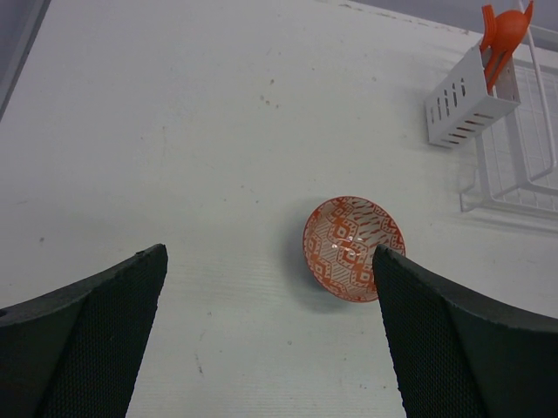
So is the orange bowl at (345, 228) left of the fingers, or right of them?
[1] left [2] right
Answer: [2] right
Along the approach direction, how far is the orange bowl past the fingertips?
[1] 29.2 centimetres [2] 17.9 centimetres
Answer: [2] 17.9 centimetres
